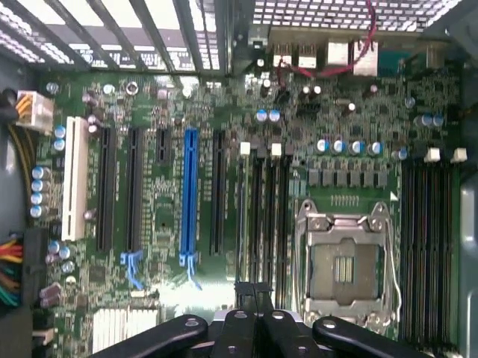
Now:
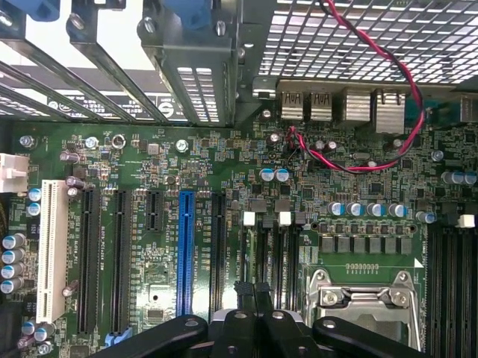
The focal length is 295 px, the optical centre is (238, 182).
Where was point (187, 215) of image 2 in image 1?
[192, 149]
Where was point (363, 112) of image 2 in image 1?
[342, 58]
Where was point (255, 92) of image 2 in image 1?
[250, 41]
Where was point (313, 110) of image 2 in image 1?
[300, 58]
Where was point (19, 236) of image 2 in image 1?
[45, 170]
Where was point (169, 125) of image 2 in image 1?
[176, 74]
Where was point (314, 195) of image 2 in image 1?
[302, 136]
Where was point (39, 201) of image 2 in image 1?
[64, 137]
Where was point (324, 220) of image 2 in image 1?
[311, 157]
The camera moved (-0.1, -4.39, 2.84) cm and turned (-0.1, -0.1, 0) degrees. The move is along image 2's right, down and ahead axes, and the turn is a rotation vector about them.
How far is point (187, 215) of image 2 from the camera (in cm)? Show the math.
In image 1: (192, 149)
Lens distortion: small
Corrected for the turn = (192, 149) rotated by (0.1, 0.1, 0) degrees = (193, 148)
Parallax in y = 148 - 215 = -67 px
Pixels from centre = 148 - 182 = -34 px
Depth = (focal length * move down - pixels from centre * move ahead) / parallax = (295 * (-4.39) - (-34) * 2.84) / (-67) = (-1295.05 - (-96.56)) / (-67) = -1198.49 / (-67) = 17.9 cm
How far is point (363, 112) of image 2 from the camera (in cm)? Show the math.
In image 1: (342, 58)
Lens distortion: small
Corrected for the turn = (342, 58) rotated by (0.1, 0.1, 0) degrees = (343, 57)
Parallax in y = 57 - 112 = -55 px
Pixels from centre = 57 - 182 = -125 px
Depth = (focal length * move down - pixels from centre * move ahead) / parallax = (295 * (-4.39) - (-125) * 2.84) / (-55) = (-1295.05 - (-355)) / (-55) = -940.05 / (-55) = 17.1 cm
